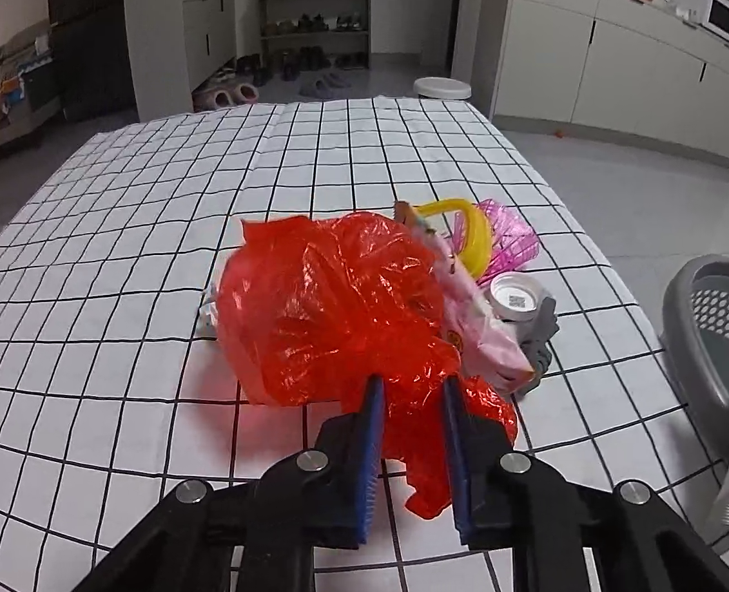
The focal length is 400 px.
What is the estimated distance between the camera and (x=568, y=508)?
0.189 ft

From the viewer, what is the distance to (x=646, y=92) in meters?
1.429

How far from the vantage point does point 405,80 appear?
226.8 centimetres

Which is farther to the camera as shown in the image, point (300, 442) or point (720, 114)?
point (720, 114)

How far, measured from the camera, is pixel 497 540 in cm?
6.2

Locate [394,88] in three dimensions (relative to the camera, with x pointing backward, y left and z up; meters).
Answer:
(-2.117, -0.149, 1.231)

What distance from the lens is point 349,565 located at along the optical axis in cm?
14.6

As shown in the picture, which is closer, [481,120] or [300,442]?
[300,442]

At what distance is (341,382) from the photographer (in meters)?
0.130

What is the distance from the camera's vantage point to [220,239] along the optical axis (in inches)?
12.50

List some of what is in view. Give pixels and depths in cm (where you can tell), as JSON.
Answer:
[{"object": "grey rag", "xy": [542, 333], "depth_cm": 22.9}, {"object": "checked tablecloth", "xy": [91, 320], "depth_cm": 25.3}, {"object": "white cap", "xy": [514, 297], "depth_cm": 26.6}, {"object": "crumpled red plastic bag", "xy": [329, 307], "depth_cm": 13.7}, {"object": "yellow ring", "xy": [465, 230]}, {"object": "pink wrapper", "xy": [477, 320], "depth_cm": 20.3}]

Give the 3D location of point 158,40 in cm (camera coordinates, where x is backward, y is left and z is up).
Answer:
(-149.2, 109.4, 126.3)

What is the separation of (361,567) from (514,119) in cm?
185.2

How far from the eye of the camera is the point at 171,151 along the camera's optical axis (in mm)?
464

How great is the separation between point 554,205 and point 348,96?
1.942 meters

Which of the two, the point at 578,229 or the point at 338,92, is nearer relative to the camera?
the point at 578,229

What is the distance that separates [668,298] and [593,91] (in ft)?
5.794

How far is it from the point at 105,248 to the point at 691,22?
7.967 ft
